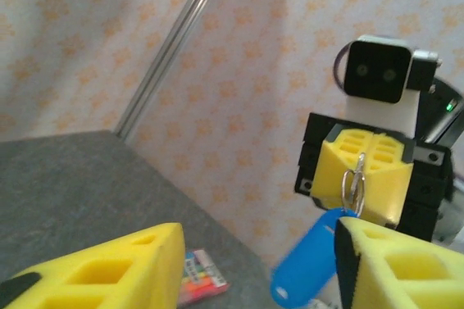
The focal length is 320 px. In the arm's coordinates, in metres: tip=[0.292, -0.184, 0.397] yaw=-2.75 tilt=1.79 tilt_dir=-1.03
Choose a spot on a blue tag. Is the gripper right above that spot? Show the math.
Blue tag: at (307, 269)
Spot straight below the gripper: below the picture
Gap right in the picture ≈ 0.035 m
Gap up in the picture ≈ 0.035 m
Picture right, in the arm's axes = (cos(yaw), sin(yaw)) = (cos(-2.75), sin(-2.75)) = (-0.924, -0.382)
Picture up, in the arm's axes = (-sin(yaw), cos(yaw)) = (0.382, -0.924)
Move = gap right * picture right + gap up * picture up = 0.035 * (-0.924, -0.382) + 0.035 * (0.382, -0.924) = (-0.019, -0.046) m
Target = tip + move = (0.292, -0.184) + (-0.019, -0.046) = (0.273, -0.230) m
Distance to move = sqrt((-0.019)^2 + (-0.046)^2) = 0.050 m
Lined up (within 0.02 m)? 0.050 >= 0.02, so no
